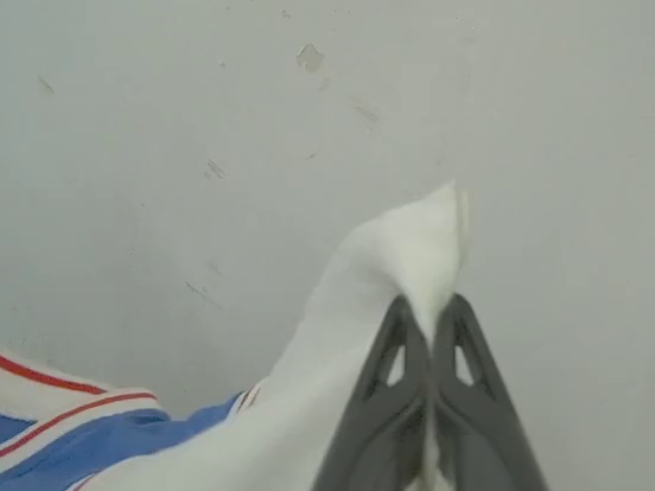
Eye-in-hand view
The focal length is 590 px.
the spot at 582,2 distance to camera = 13.0 inches.
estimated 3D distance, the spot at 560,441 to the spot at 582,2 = 12.2 inches.
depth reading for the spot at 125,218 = 17.6 inches.
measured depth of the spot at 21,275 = 19.1 inches.
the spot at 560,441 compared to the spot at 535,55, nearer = The spot at 535,55.
